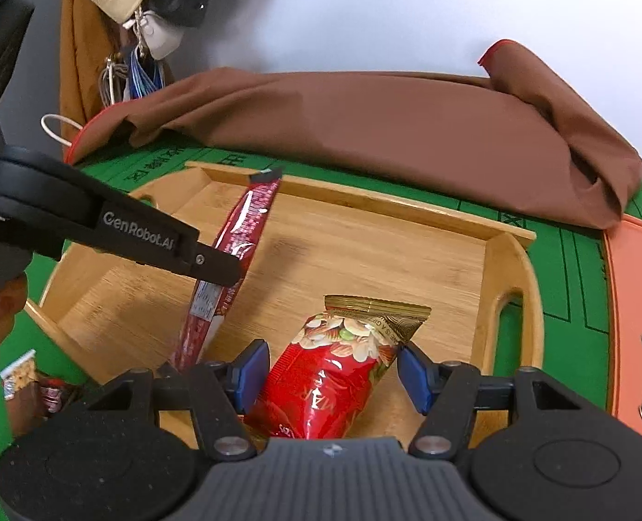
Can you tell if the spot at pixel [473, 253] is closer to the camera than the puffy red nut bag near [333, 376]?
no

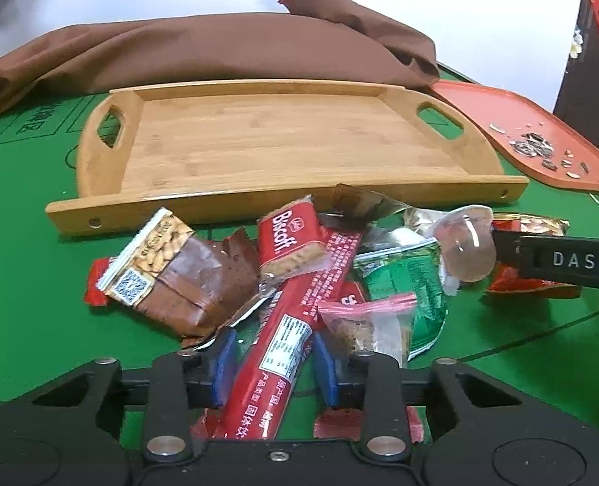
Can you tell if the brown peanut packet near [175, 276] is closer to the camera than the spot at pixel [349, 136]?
yes

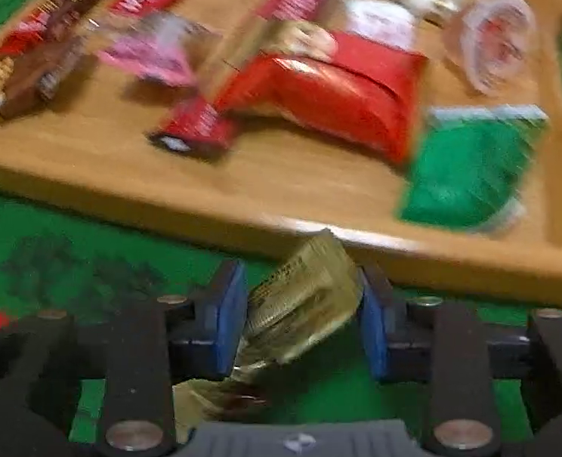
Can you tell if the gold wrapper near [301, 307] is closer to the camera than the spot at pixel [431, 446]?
no

